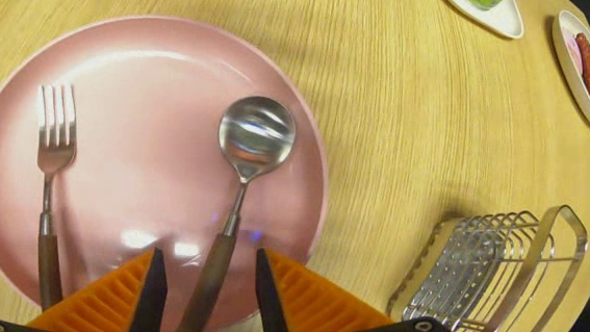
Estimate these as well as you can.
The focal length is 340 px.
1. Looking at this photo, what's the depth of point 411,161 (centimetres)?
24.0 cm
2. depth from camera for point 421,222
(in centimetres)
23.6 cm
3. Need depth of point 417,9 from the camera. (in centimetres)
27.1 cm
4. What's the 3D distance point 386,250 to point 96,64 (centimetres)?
23.9 cm
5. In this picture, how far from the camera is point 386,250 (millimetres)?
226 mm
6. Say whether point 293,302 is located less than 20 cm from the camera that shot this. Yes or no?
yes
